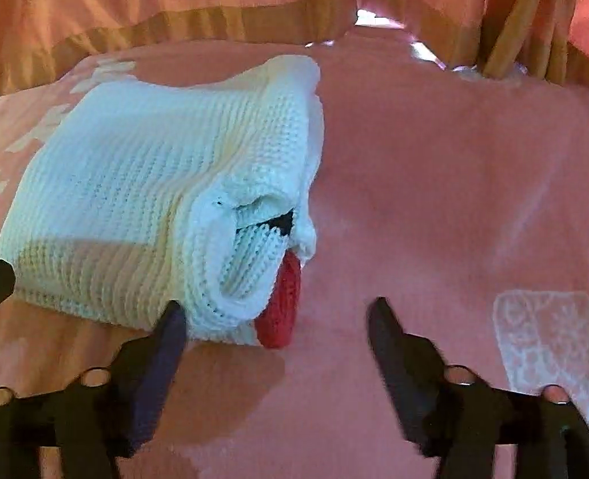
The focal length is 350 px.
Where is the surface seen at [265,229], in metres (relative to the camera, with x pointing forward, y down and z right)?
(0.166, -0.005, -0.014)

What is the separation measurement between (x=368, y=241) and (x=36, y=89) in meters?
0.498

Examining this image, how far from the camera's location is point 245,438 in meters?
0.157

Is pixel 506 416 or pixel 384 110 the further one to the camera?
pixel 384 110

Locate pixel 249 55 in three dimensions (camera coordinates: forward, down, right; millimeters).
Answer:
(406, -234, -56)

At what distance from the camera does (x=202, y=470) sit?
144 millimetres

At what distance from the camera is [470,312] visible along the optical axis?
0.193 meters

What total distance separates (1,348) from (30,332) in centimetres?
2.6

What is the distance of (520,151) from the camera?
0.946 ft

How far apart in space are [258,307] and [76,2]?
1.787ft

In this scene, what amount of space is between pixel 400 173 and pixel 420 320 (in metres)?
0.123

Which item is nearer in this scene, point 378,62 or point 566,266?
point 566,266

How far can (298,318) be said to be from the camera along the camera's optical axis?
0.199m

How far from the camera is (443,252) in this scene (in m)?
0.221

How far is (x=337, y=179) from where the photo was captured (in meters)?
0.261

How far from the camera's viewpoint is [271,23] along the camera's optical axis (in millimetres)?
438

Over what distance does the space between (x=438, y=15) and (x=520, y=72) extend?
15.2 centimetres

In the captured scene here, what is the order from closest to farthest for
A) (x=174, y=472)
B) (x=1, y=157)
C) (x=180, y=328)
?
(x=180, y=328) < (x=174, y=472) < (x=1, y=157)

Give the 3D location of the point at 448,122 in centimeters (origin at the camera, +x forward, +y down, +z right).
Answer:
(31.0, -11.2, 15.2)

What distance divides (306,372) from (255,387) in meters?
0.028

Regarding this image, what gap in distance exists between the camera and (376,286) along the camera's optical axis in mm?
209

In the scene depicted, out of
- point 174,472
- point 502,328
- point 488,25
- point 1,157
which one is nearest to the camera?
point 174,472

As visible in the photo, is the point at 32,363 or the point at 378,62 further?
the point at 378,62
